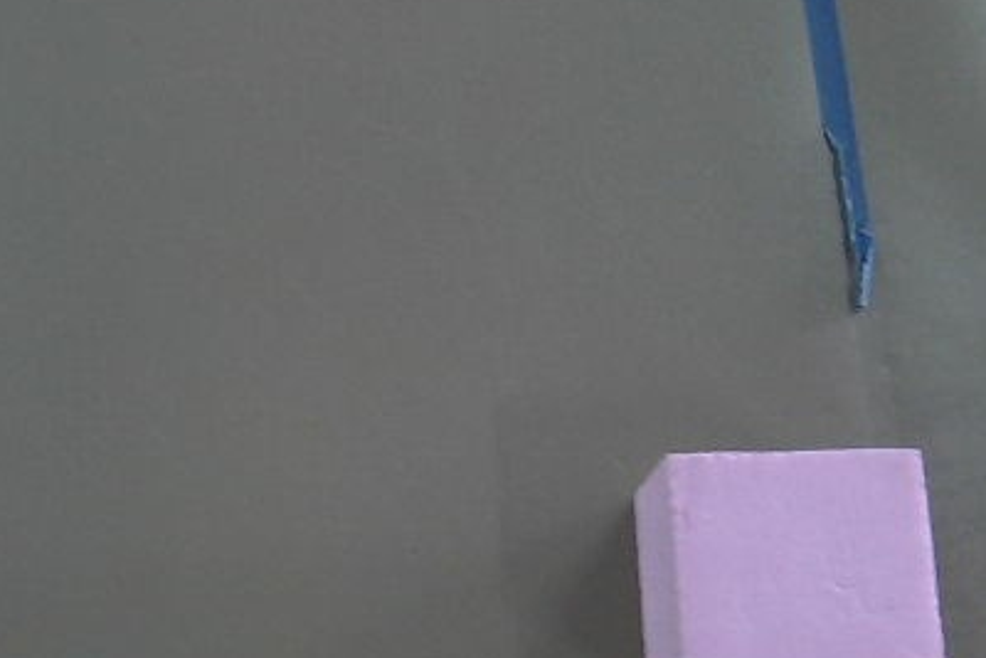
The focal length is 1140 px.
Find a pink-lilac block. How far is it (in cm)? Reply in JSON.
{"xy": [785, 563], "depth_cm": 29.4}
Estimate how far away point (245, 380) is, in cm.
37.0
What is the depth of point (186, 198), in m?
0.382
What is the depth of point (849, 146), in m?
0.376
